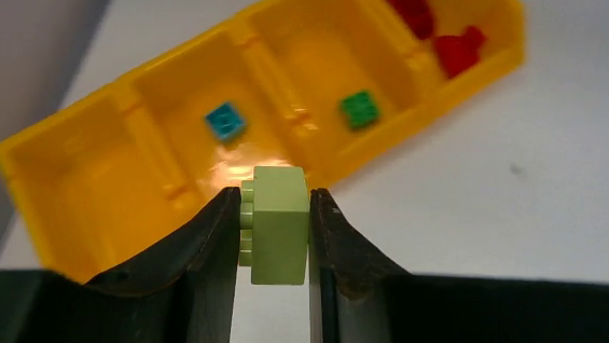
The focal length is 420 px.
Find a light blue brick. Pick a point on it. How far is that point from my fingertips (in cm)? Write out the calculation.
Where the fingertips would meet: pixel (271, 198), depth ≈ 14.9 cm
Light blue brick: pixel (224, 121), depth ≈ 43.3 cm
Ahead = object depth − fingertip depth = 43.3 − 14.9 = 28.4 cm
Right of the fingertips ≈ -5.8 cm
Down from the fingertips ≈ -4.7 cm
Total distance = √(ahead² + right² + down²) = √(28.4² + (-5.8)² + (-4.7)²) = 29.4 cm
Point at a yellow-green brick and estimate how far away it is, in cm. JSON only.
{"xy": [278, 209], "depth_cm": 13.5}
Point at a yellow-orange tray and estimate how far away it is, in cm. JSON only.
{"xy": [364, 143], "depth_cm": 39.3}
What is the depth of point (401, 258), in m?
0.405
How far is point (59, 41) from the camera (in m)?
0.470
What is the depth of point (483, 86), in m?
0.429
